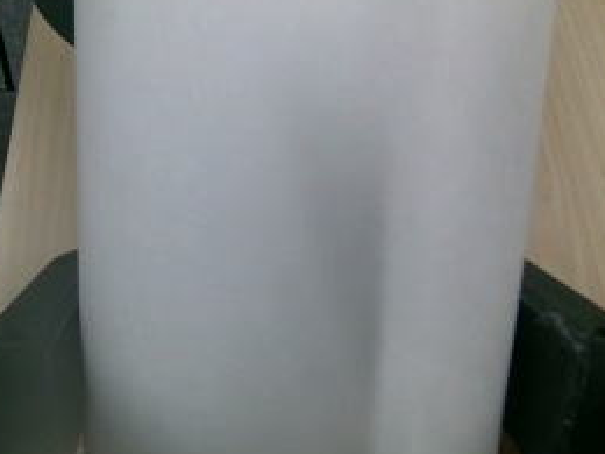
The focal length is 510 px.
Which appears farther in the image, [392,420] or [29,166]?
[29,166]

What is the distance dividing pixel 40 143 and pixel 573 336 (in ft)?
0.789

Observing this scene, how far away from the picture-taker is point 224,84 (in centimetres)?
6.1

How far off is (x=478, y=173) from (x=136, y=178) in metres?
0.044

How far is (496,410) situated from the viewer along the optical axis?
80 mm

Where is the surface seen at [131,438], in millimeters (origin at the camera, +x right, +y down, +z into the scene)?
(-25, 31, 69)

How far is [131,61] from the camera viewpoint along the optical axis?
63 mm

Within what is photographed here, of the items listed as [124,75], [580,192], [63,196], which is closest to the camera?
[124,75]

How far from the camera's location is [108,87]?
0.215 ft

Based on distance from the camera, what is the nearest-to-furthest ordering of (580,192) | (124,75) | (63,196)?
(124,75) < (63,196) < (580,192)

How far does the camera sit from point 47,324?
0.228 feet

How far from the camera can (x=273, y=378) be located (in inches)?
2.56

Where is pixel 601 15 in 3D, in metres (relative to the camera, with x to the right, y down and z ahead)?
(0.163, -0.117, 0.309)

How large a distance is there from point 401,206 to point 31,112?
0.242 meters

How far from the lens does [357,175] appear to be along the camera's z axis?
63 mm

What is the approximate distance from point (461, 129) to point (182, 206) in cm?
3.6

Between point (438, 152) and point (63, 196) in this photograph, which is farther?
point (63, 196)

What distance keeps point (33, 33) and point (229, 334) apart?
275mm

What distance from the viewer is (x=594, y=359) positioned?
74 millimetres

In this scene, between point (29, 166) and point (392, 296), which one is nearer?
point (392, 296)

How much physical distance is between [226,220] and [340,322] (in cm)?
1.9

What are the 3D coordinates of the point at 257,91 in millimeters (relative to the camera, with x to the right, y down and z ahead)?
(-6, -16, 61)

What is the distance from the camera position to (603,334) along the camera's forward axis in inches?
3.01
